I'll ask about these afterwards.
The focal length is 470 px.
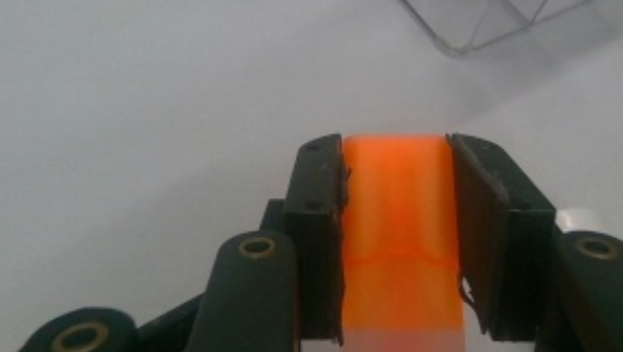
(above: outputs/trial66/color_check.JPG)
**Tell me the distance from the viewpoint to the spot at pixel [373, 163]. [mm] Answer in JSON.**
{"value_mm": 92}

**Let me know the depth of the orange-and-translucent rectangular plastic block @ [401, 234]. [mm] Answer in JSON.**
{"value_mm": 87}

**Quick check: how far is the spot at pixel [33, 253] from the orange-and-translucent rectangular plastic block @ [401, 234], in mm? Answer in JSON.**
{"value_mm": 116}

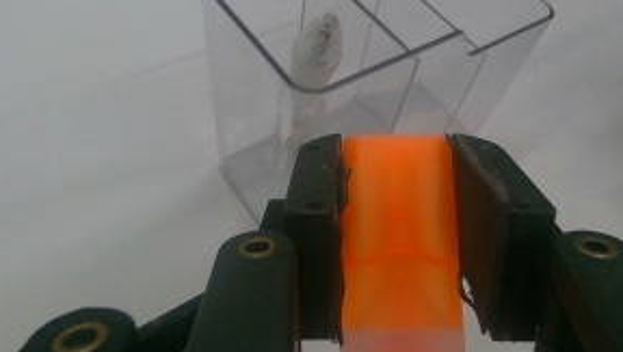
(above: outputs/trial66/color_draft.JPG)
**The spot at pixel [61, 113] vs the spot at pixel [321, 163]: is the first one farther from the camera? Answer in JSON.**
{"value": true}

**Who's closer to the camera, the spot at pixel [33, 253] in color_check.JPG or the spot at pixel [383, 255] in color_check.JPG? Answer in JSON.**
{"value": "spot at pixel [383, 255] in color_check.JPG"}

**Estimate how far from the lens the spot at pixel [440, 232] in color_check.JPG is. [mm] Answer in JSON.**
{"value_mm": 87}

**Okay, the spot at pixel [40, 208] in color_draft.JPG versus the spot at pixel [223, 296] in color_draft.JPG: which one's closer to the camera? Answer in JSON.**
{"value": "spot at pixel [223, 296] in color_draft.JPG"}

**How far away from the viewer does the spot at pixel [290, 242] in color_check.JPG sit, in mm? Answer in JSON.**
{"value_mm": 75}

